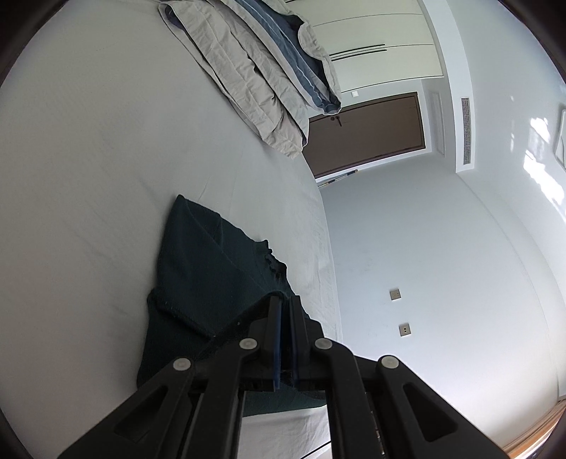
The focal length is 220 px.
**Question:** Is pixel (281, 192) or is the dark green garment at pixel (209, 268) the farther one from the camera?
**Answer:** Pixel (281, 192)

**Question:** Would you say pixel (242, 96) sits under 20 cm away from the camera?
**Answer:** No

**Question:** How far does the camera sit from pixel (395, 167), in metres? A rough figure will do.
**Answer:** 2.72 m

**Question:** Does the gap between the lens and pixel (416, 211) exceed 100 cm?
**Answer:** Yes

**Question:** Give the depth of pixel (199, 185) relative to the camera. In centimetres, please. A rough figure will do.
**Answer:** 32 cm

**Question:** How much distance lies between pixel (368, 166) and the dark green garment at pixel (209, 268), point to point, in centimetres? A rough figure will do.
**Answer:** 330 cm

